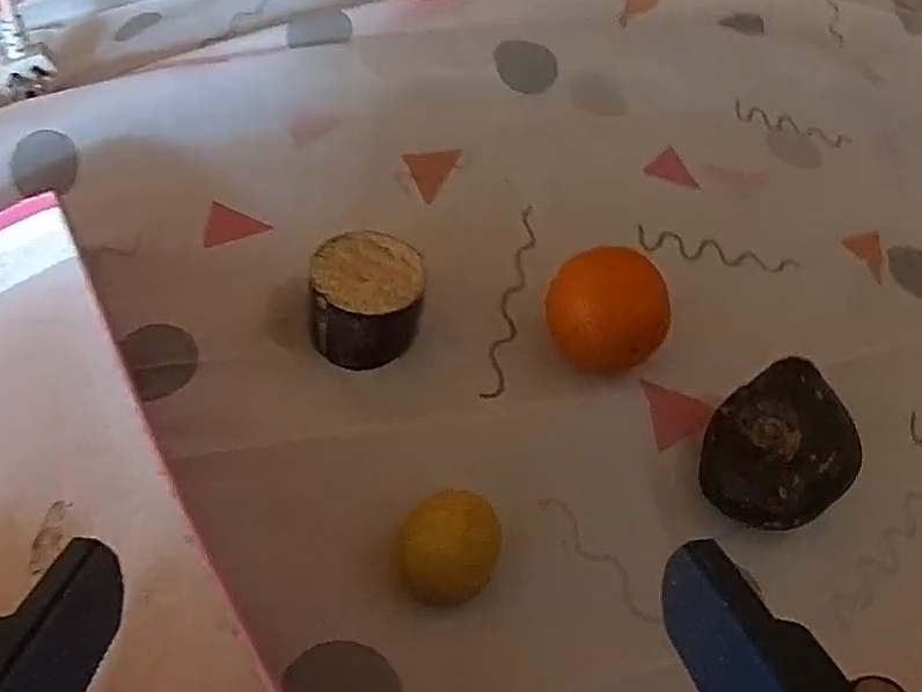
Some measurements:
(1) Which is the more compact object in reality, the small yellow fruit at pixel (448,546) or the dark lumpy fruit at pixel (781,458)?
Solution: the small yellow fruit
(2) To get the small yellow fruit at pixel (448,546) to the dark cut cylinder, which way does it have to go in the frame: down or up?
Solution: up
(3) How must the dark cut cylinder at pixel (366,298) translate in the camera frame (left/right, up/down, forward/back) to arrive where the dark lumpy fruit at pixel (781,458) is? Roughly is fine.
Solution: 12 cm right, 5 cm down and 3 cm back
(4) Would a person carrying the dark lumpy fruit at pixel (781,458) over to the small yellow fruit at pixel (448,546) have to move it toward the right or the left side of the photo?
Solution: left
